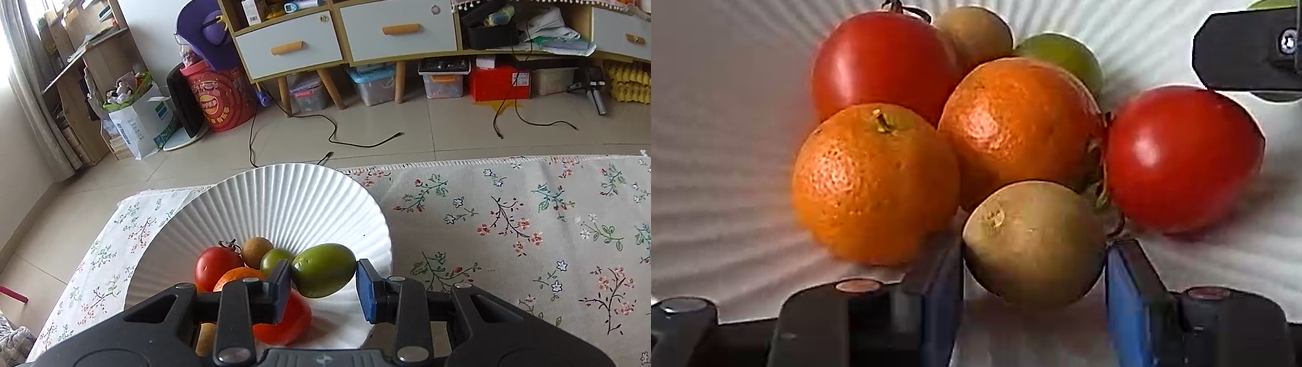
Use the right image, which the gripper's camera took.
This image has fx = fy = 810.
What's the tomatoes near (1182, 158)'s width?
approx. 3.6cm
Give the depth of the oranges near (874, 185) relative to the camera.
approx. 15.8cm
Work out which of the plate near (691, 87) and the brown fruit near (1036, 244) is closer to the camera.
the brown fruit
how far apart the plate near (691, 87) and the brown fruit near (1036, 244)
approx. 10.0cm
